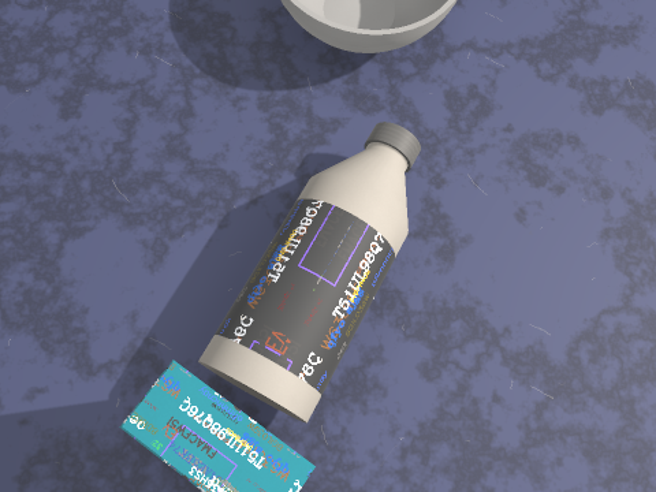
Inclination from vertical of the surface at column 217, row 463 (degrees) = 90
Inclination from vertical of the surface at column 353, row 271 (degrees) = 59
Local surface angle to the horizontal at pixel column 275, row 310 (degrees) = 13
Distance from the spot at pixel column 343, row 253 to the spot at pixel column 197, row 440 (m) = 0.115
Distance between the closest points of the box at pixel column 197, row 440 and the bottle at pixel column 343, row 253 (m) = 0.007
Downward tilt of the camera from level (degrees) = 72
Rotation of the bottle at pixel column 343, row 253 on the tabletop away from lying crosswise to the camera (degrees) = 61
